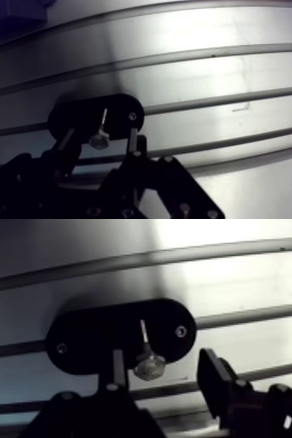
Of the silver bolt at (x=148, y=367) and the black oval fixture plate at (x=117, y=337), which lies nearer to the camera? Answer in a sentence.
Between the silver bolt at (x=148, y=367) and the black oval fixture plate at (x=117, y=337), the one more in the foreground is the silver bolt.

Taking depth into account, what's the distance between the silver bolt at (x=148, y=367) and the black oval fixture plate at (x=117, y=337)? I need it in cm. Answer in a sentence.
Between the silver bolt at (x=148, y=367) and the black oval fixture plate at (x=117, y=337), the distance is 4.2 cm.

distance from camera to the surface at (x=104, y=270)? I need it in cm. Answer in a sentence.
The z-distance from the camera to the surface at (x=104, y=270) is 22.0 cm.

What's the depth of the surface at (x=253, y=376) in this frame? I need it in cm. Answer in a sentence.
The range from the camera to the surface at (x=253, y=376) is 25.5 cm.

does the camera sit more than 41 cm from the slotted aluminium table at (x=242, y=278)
No.

